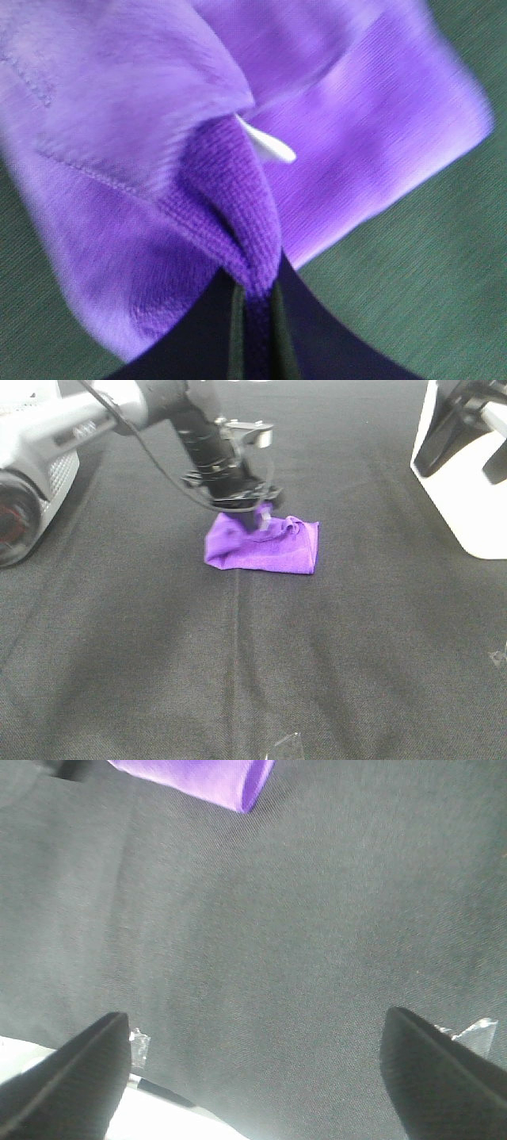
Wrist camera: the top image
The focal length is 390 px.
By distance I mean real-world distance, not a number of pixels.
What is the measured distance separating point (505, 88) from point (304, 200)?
0.393 ft

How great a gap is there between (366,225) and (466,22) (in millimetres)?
109

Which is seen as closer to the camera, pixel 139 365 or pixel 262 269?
pixel 139 365

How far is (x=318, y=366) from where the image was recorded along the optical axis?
0.062m

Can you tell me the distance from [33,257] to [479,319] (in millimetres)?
224

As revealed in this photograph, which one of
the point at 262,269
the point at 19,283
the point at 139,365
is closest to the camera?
the point at 139,365

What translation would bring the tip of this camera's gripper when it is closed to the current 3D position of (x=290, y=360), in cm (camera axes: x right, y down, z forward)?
(0.6, -0.1, -5.7)

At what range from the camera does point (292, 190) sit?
173mm

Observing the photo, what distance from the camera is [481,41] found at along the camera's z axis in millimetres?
194

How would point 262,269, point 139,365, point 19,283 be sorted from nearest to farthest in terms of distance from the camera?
point 139,365, point 262,269, point 19,283

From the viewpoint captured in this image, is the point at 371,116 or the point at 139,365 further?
the point at 371,116

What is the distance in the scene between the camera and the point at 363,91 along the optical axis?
180 mm

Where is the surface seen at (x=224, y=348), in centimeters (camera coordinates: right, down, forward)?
(-0.5, 3.0, 6.7)

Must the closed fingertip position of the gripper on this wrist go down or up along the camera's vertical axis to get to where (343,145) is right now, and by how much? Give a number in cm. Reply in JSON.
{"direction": "up", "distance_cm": 4.4}

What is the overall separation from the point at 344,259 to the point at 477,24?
13.2 centimetres

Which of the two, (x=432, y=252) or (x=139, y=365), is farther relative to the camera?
(x=432, y=252)

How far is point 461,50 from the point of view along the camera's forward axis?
192 millimetres

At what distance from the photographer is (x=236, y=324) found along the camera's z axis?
0.252 ft

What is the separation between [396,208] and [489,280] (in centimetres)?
7.0

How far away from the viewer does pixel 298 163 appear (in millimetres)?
174

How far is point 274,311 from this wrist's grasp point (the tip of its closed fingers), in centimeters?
3.7

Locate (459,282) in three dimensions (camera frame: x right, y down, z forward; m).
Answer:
(0.109, 0.057, 0.207)

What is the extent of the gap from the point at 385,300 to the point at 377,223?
0.041 m

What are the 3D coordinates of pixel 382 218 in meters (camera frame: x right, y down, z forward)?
(0.064, 0.022, 0.194)

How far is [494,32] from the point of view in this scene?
0.195 metres

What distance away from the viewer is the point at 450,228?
20.2 centimetres

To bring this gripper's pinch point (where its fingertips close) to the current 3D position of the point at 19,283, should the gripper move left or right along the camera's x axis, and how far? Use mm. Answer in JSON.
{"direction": "left", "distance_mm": 97}
